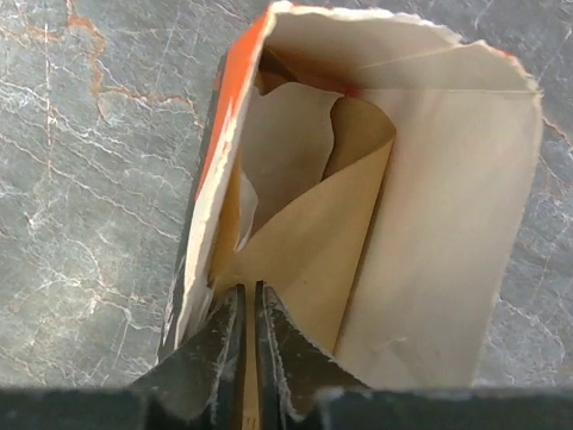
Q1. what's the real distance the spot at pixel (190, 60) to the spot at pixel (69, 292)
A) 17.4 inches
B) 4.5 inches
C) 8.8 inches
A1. B)

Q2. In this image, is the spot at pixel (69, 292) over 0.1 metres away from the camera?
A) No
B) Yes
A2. B)

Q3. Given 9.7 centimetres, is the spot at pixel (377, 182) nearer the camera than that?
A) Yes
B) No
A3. B)

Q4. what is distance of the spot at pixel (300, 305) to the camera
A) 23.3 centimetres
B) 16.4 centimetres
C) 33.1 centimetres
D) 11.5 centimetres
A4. B)

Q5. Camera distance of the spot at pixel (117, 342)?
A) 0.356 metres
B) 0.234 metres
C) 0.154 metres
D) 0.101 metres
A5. B)

